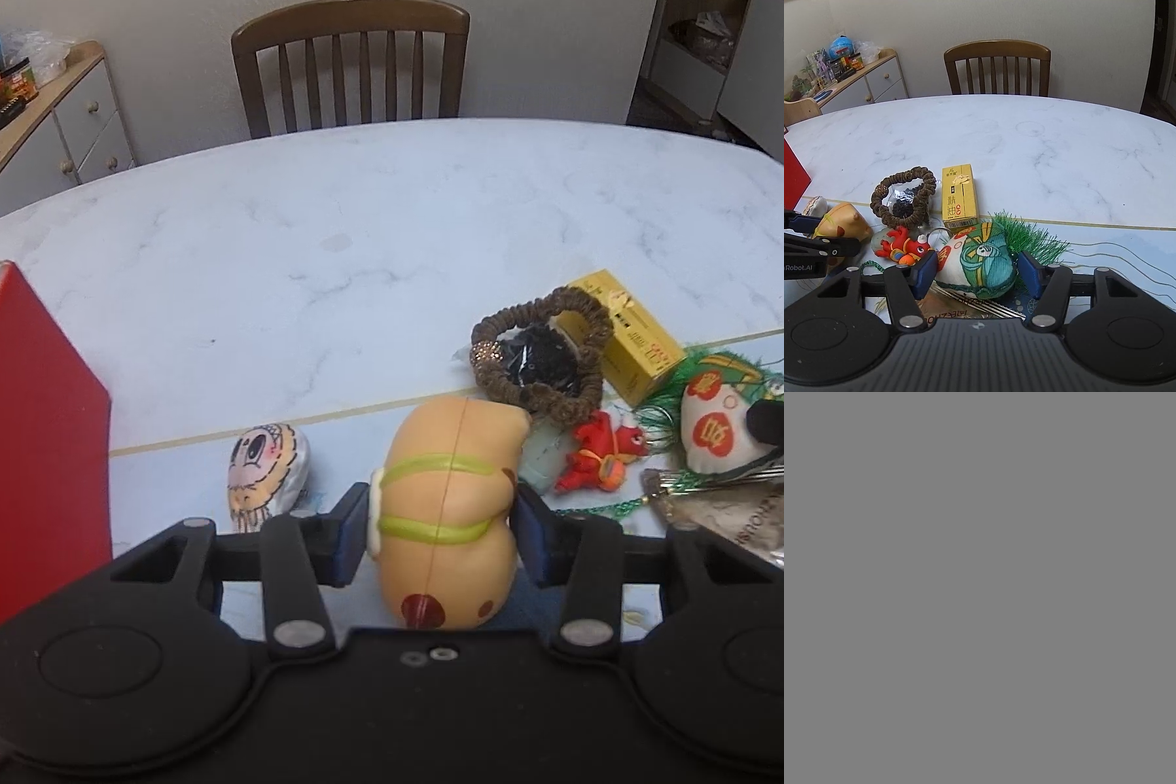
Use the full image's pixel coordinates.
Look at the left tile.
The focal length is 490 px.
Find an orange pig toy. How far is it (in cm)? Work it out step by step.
Pixel: (450, 502)
Opposite edges: (375, 507), (507, 519)
Size in the image = √((507 − 375)² + (519 − 507)²) = 133 px
Real size ≈ 3.8 cm
Distance = focal length × real size / size in the image = 490 × 3.8 / 133 = 14.0 cm
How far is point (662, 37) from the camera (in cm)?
212.6
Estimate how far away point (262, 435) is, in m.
0.186
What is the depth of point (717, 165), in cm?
42.9
